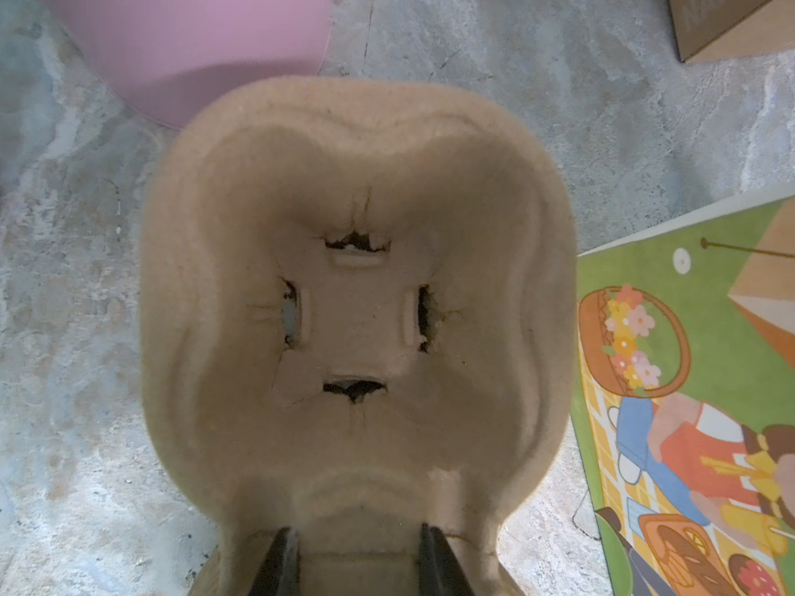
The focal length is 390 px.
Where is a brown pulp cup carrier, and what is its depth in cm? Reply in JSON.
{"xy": [360, 228], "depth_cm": 12.0}
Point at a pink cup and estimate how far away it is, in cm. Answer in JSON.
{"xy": [174, 47], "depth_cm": 11.2}
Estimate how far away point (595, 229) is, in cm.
18.8
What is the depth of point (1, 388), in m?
0.147
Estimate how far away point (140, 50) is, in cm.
11.4
